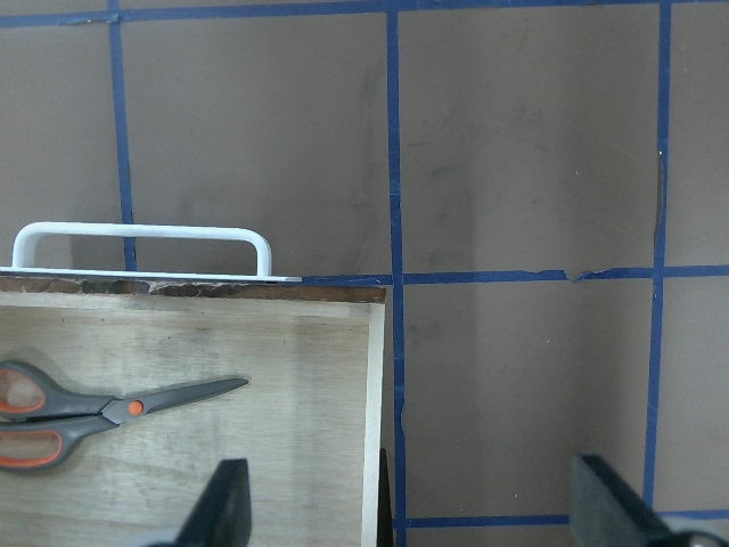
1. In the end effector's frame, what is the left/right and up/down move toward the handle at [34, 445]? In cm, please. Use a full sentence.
The gripper should go 24.3 centimetres to the left and 7.9 centimetres down.
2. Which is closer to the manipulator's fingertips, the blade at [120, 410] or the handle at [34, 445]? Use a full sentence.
Among the blade and the handle at [34, 445], the end effector's fingertips are closer to the blade.
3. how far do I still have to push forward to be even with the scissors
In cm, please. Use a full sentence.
The fingertips would draw even with the scissors after a forward move of 19.5 centimetres.
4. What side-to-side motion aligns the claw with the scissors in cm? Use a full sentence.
The off-center distance of the scissors from the gripper centerline is 22.8 centimetres to the left.
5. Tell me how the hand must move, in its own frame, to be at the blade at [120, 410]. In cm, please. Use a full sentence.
The gripper should go 18.0 centimetres to the left, 5.3 centimetres down and 19.5 centimetres forward.
